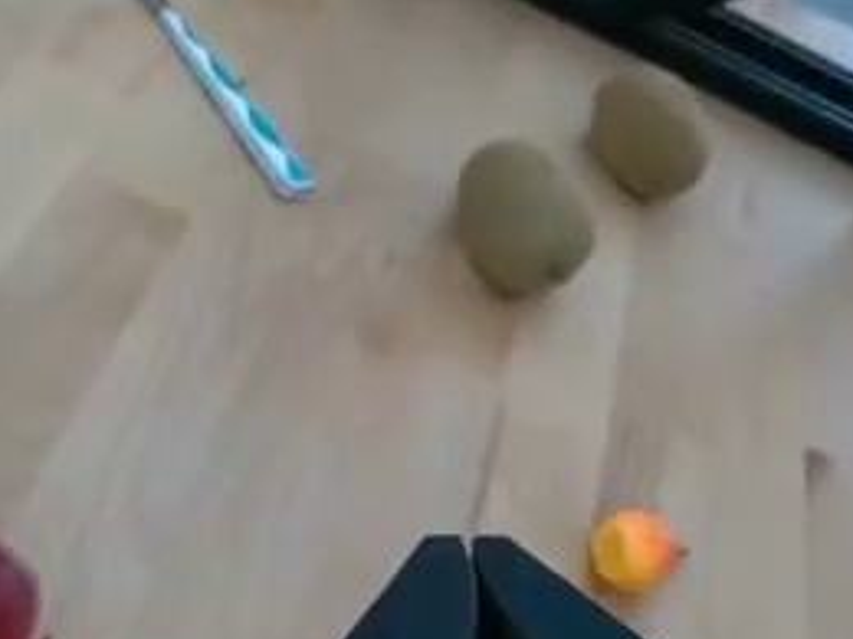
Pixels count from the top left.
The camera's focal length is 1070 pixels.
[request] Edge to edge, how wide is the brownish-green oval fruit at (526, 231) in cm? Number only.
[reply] 5.1
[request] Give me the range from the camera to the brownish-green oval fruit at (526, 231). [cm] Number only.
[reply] 44.4
